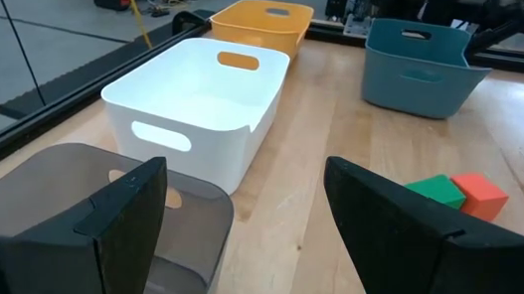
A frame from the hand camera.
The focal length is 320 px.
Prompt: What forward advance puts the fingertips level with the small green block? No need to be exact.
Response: 15 centimeters

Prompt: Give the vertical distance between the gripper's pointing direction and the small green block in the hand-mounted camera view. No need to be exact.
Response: down 10 centimeters

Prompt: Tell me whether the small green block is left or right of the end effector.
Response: right

